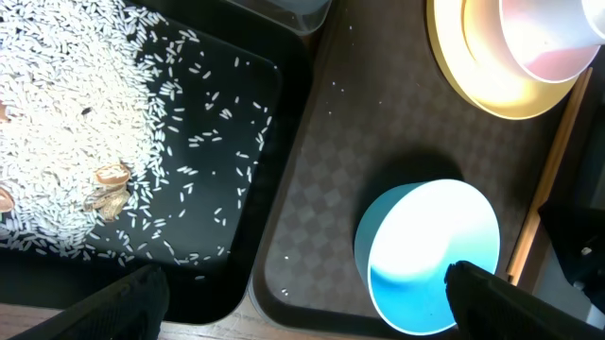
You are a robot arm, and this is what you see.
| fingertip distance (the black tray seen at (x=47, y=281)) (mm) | 181 |
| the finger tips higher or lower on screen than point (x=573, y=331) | higher |
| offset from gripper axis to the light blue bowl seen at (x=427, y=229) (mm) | right 110 and down 95 |
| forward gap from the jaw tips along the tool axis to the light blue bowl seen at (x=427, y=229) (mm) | 151 |
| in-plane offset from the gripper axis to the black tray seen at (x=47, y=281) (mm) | left 155 and down 69 |
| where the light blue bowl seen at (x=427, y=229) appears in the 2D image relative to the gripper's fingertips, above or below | above |
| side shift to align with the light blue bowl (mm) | right 110 |
